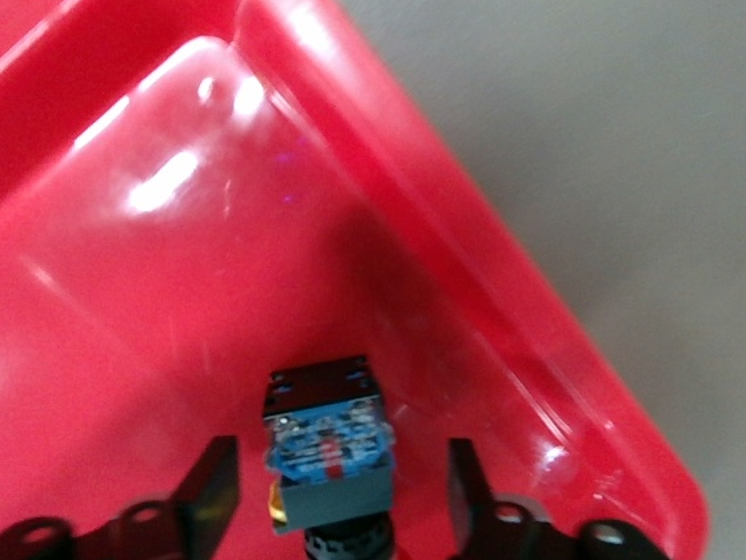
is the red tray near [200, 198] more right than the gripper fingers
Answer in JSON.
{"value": false}

